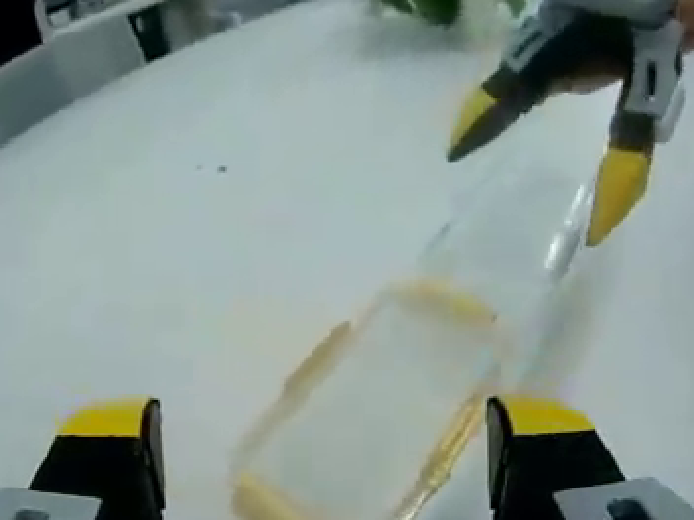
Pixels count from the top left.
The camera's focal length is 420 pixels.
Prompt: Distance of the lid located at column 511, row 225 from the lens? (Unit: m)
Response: 0.347 meters

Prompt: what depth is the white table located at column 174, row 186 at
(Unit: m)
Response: 0.445 meters

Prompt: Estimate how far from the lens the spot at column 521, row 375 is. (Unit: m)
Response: 0.250 meters

